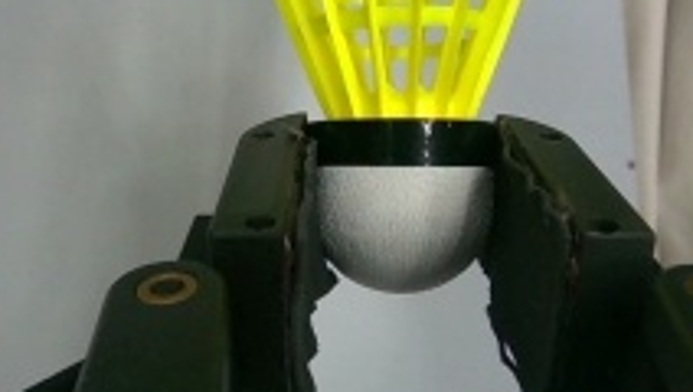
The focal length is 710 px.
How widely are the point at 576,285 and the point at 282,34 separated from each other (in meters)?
0.150

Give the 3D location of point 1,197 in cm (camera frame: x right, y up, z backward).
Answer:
(-9.2, 0.0, -18.7)

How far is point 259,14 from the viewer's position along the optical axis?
20.8cm

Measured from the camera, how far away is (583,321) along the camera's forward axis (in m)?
0.078

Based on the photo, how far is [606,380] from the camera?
81 mm

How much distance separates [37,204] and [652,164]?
0.201 meters

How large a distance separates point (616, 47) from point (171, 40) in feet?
0.457

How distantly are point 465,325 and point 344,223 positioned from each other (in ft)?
0.377

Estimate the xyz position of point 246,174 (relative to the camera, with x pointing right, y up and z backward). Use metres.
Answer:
(-0.012, 0.003, -0.088)

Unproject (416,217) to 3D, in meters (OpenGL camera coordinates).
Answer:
(0.009, -0.003, -0.096)

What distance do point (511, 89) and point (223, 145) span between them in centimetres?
8.9

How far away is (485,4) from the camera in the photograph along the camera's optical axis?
9.3 centimetres

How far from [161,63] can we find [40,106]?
3.5 centimetres

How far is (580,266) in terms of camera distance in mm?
75

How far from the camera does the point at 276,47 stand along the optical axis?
20.7cm

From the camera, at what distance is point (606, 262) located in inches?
2.95

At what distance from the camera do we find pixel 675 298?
0.071 m

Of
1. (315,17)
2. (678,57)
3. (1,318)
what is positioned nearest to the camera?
(315,17)

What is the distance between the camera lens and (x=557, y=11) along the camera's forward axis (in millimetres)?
225

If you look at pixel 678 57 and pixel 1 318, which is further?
pixel 678 57

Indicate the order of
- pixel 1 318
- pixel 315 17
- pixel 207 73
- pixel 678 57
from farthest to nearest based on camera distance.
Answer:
pixel 678 57, pixel 207 73, pixel 1 318, pixel 315 17

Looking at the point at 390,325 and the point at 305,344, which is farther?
the point at 390,325

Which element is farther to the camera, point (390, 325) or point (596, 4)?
point (596, 4)
